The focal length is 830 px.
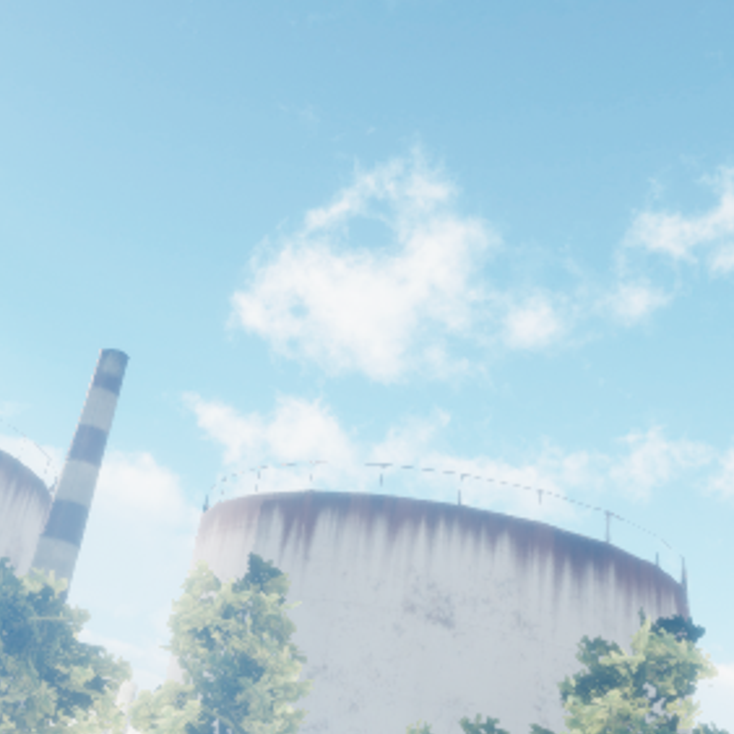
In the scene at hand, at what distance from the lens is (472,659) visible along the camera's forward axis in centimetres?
7602

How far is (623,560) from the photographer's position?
282ft

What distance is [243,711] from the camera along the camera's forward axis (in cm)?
1596

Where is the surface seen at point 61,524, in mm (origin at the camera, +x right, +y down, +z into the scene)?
(-27716, 14671, 70804)

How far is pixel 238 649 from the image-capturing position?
16548mm

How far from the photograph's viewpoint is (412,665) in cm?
7537

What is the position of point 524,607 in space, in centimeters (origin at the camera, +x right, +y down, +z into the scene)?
(1271, 2173, 7899)

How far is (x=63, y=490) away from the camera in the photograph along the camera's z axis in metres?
72.3

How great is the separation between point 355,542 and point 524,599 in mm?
15377

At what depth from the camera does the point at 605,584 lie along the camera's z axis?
8346cm

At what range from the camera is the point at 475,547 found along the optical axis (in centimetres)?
8037

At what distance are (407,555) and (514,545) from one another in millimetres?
9658

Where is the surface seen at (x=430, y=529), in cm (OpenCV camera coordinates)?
(487, 1556, 8080)

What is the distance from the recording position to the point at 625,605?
8440 cm

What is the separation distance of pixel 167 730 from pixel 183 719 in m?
0.36
